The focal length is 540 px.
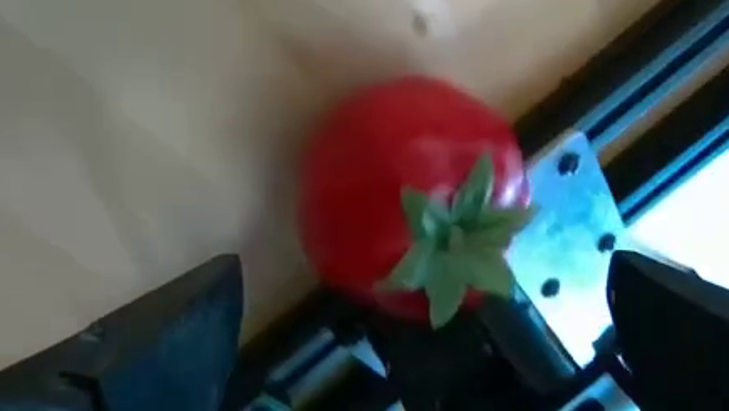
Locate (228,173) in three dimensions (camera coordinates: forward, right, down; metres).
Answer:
(0.178, -0.044, -0.011)

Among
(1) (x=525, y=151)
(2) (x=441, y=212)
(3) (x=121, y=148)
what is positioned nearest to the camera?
(2) (x=441, y=212)

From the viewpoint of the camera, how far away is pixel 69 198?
6.47 inches

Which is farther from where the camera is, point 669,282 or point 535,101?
point 535,101

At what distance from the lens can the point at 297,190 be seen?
0.192 m

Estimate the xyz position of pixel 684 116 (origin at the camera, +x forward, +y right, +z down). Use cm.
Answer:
(22.2, 13.4, -3.7)

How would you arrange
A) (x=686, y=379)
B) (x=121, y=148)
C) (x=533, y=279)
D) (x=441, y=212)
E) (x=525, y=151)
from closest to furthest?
(x=686, y=379)
(x=441, y=212)
(x=121, y=148)
(x=525, y=151)
(x=533, y=279)

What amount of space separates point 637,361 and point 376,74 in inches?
4.61

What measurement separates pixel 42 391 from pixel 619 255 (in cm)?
9.6

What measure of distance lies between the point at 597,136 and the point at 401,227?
0.099m

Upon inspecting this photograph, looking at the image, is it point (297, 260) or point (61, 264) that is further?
point (297, 260)

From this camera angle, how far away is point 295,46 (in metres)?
0.163

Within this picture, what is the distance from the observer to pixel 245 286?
20.7 cm

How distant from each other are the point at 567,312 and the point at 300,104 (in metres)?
0.155

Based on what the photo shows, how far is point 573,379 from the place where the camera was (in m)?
0.155

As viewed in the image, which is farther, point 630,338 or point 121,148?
point 121,148

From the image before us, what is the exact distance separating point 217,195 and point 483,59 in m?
0.103

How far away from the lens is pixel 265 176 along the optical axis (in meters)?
0.184

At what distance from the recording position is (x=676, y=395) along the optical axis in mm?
85

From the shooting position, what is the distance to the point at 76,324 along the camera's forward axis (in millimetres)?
190

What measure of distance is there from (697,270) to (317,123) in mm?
249

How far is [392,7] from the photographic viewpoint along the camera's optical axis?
0.546ft

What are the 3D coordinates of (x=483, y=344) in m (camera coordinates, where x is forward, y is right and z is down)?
(0.163, 0.036, 0.042)
